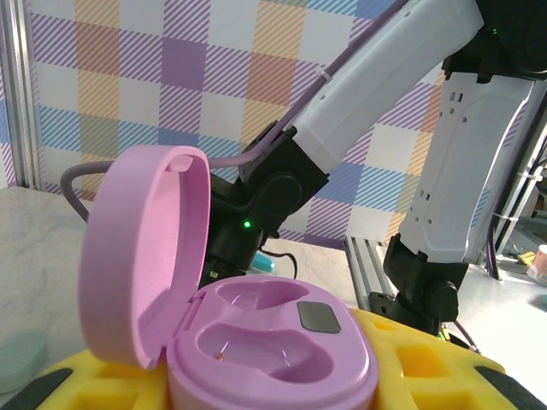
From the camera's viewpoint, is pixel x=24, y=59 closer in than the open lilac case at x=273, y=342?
no
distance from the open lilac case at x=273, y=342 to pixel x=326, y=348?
1.1 cm
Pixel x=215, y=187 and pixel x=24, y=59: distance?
64.4 cm
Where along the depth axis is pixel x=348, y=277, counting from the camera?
59.4 cm
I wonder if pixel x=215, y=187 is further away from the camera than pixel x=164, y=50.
no
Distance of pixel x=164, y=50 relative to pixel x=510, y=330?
78.4 cm
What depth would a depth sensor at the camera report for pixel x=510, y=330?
52.4 cm
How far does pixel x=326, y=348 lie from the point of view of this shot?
6.4 cm
